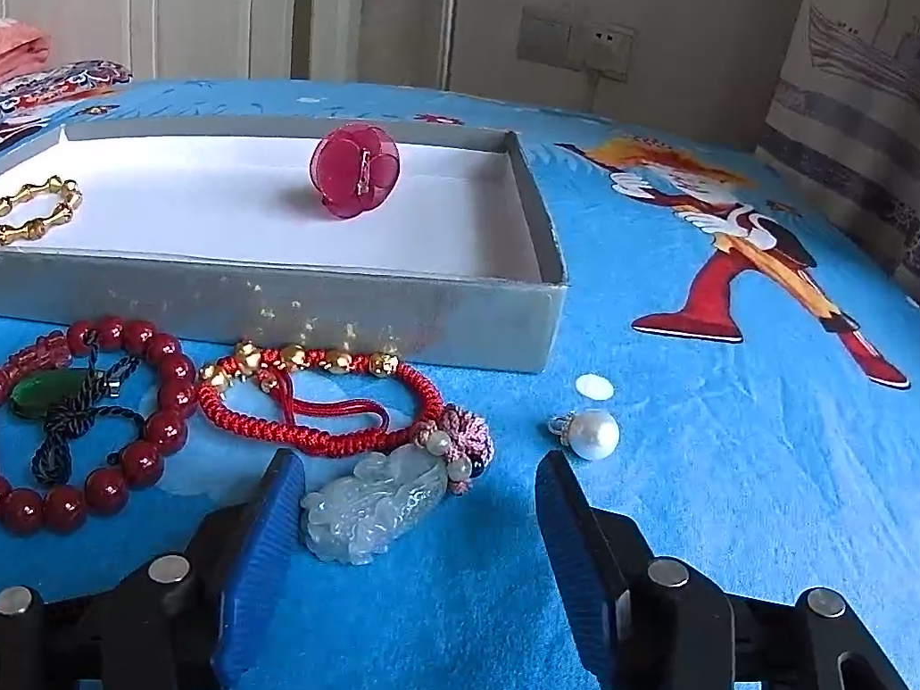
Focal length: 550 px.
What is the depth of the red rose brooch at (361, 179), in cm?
25.7
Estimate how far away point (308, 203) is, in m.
0.260
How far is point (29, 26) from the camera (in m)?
0.898
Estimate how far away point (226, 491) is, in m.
0.126
